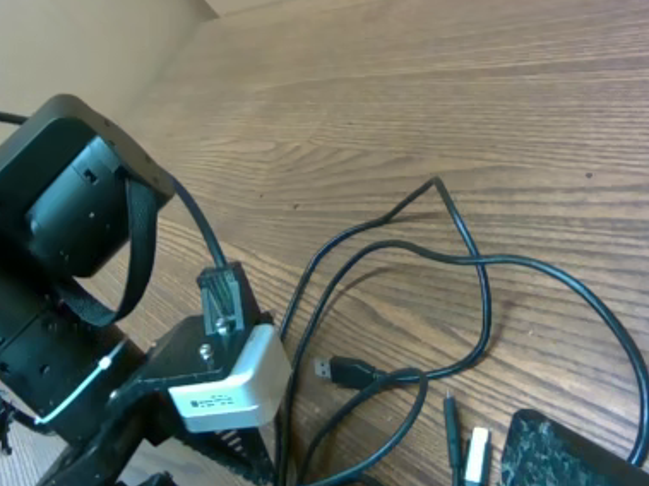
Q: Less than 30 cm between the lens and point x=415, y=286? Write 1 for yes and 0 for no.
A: 0
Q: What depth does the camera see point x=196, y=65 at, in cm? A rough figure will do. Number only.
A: 88
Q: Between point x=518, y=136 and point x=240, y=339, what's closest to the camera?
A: point x=240, y=339
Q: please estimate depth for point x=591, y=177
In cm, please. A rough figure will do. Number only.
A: 35
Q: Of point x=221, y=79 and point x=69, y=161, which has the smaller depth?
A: point x=69, y=161
